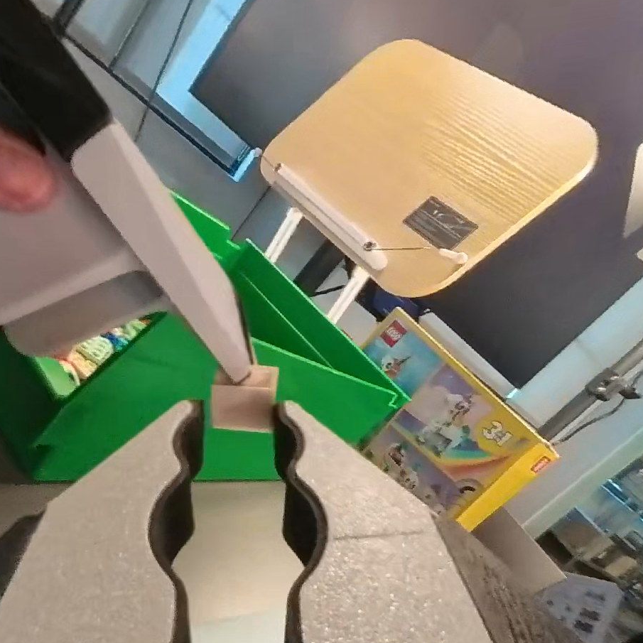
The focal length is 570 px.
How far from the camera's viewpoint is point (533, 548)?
23.95 inches

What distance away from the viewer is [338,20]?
5.241 ft

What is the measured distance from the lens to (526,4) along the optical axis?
1.769 m

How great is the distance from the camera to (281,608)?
0.895 feet

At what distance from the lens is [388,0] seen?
1624 millimetres
